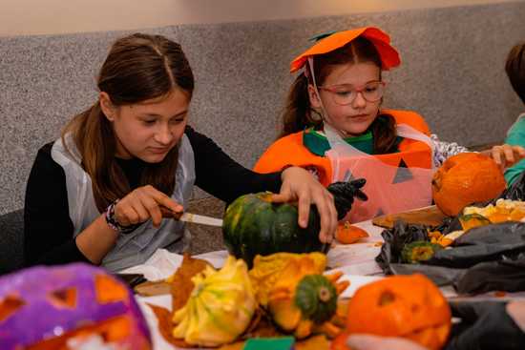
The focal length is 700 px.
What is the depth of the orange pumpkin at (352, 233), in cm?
168.0
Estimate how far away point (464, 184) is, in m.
1.771
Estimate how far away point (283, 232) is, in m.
1.432
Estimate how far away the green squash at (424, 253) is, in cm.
137.8
